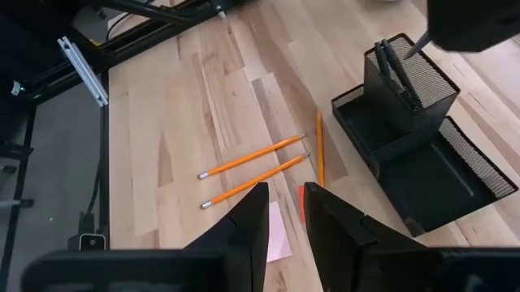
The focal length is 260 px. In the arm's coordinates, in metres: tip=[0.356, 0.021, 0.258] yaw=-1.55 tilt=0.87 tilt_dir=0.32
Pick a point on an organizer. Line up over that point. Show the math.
Organizer: pixel (441, 181)
Where the gripper would land: (343, 248)
Offset right in the picture ≈ 0.130 m
Offset up in the picture ≈ 0.075 m
Picture right, in the arm's axes = (cos(yaw), sin(yaw)) = (cos(-1.55), sin(-1.55)) = (0.021, -1.000)
Picture up, in the arm's axes = (-sin(yaw), cos(yaw)) = (1.000, 0.021)
Move = offset right × picture right + offset up × picture up = 0.130 × (0.021, -1.000) + 0.075 × (1.000, 0.021) = (0.078, -0.128) m
New position = tip + move = (0.356, 0.021) + (0.078, -0.128) = (0.434, -0.107) m
Distance to move = √(0.078² + (-0.128)²) = 0.150 m
Lined up to begin with (within 0.02 m)? 0.150 ≥ 0.02, so no
